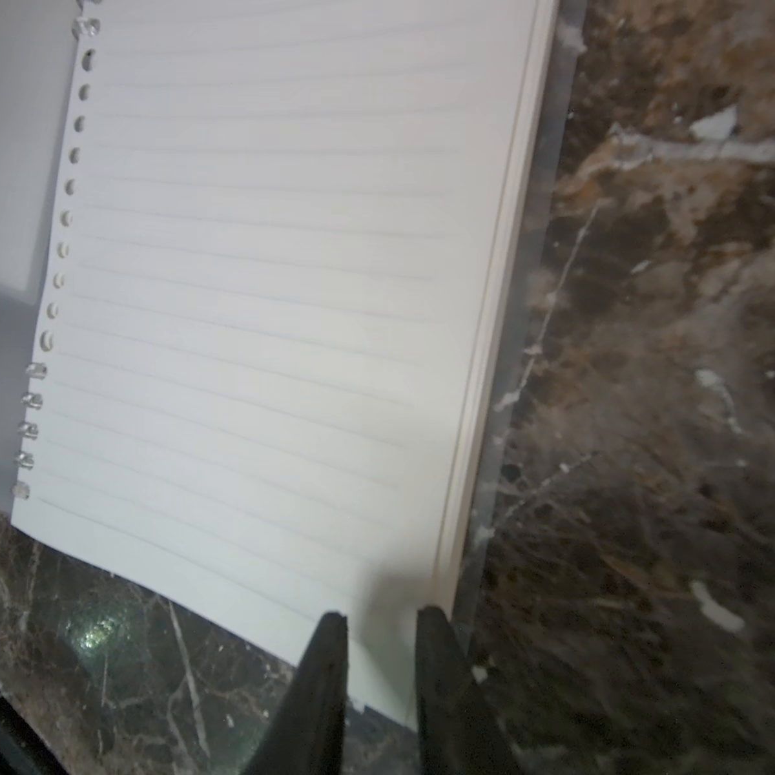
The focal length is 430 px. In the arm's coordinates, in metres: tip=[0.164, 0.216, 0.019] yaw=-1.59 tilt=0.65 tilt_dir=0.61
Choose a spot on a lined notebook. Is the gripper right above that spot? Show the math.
Lined notebook: pixel (294, 165)
Going straight down, the gripper lands at: (397, 616)
Gap right in the image ≈ -0.027 m
Gap up in the image ≈ 0.106 m
Image right, in the arm's axes = (cos(yaw), sin(yaw)) = (cos(-1.59), sin(-1.59)) = (-0.019, -1.000)
Image up, in the arm's axes = (-sin(yaw), cos(yaw)) = (1.000, -0.019)
Move = gap right × image right + gap up × image up = -0.027 × (-0.019, -1.000) + 0.106 × (1.000, -0.019) = (0.107, 0.025) m
New position = tip + move = (0.164, 0.216) + (0.107, 0.025) = (0.271, 0.241) m
Length of the move = √(0.107² + 0.025²) = 0.110 m
Lined up (within 0.02 m)? 0.110 ≥ 0.02, so no
